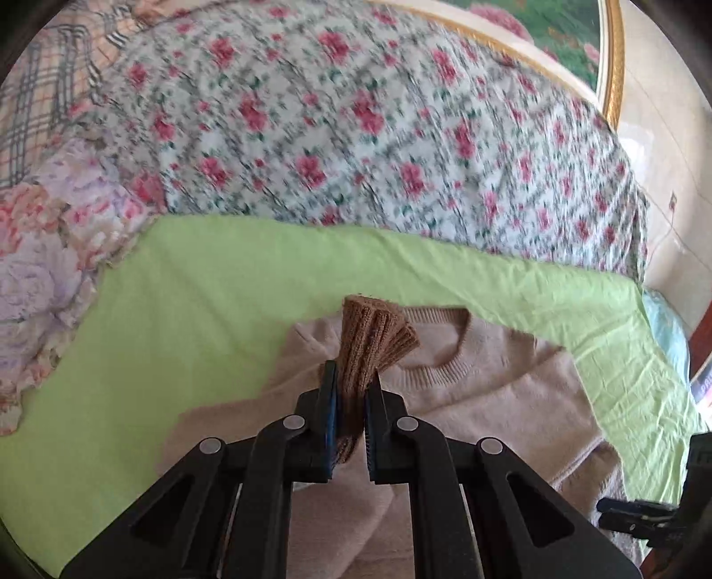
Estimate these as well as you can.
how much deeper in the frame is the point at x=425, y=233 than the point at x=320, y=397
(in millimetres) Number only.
328

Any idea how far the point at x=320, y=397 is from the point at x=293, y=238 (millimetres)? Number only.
308

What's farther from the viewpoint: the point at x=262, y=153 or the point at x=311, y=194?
point at x=311, y=194

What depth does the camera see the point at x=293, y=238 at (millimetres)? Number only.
364

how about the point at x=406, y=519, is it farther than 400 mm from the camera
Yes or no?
No.

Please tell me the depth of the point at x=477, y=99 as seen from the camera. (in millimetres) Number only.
285

